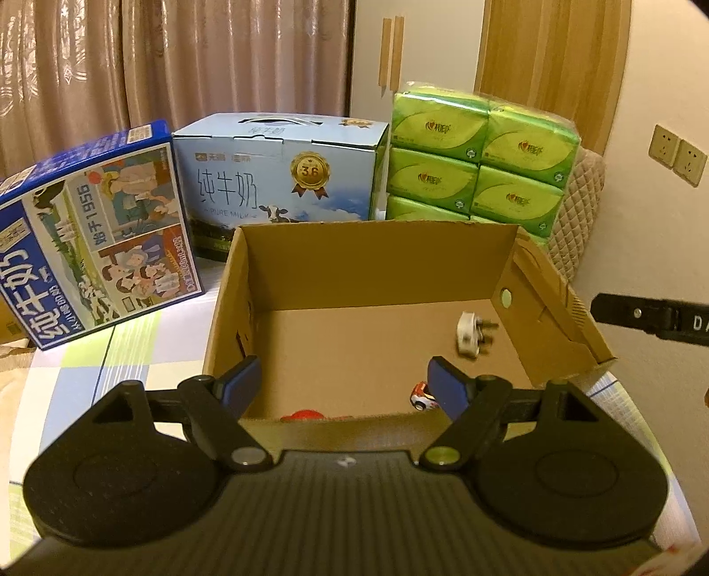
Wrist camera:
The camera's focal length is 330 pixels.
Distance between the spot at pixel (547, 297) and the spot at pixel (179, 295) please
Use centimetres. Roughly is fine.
Around 45 centimetres, point to point.

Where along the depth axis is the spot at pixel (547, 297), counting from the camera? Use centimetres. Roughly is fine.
About 31 centimetres.

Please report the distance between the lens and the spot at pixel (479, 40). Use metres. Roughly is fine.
Roughly 0.44 metres.

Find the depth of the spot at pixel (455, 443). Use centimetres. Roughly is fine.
Estimated at 6 centimetres.

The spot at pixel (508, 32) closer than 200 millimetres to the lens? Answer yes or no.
No.

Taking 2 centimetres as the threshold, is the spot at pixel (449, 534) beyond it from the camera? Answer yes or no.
Yes.

